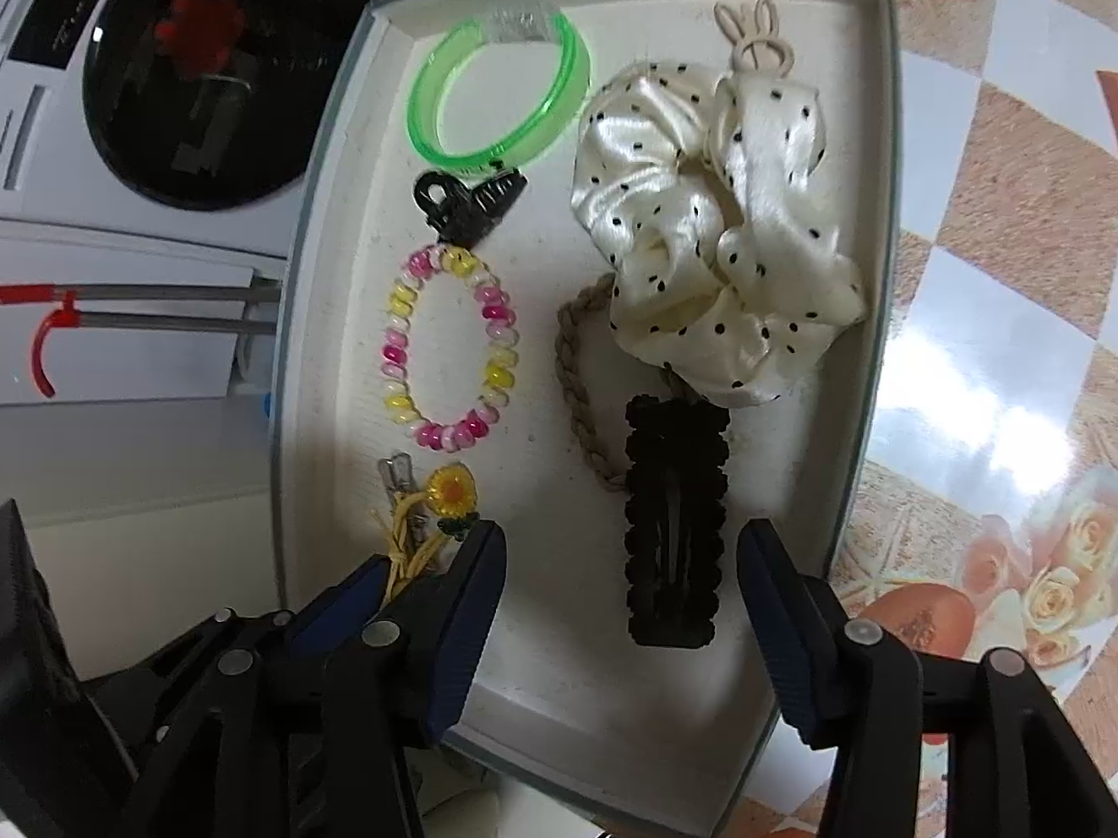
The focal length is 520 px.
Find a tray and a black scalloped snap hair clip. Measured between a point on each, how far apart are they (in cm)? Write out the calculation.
Tray: pixel (616, 726), depth ≈ 16.9 cm
Black scalloped snap hair clip: pixel (677, 448), depth ≈ 14.1 cm
Offset across the image ≈ 11.1 cm
Depth offset = 16.9 - 14.1 = 2.8 cm
Total distance = sqrt(offset across the image^2 + depth offset^2) = sqrt(11.1^2 + 2.8^2) = 11.4 cm
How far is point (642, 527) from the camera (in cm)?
15.0
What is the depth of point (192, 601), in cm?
48.4
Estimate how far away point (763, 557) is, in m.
0.104
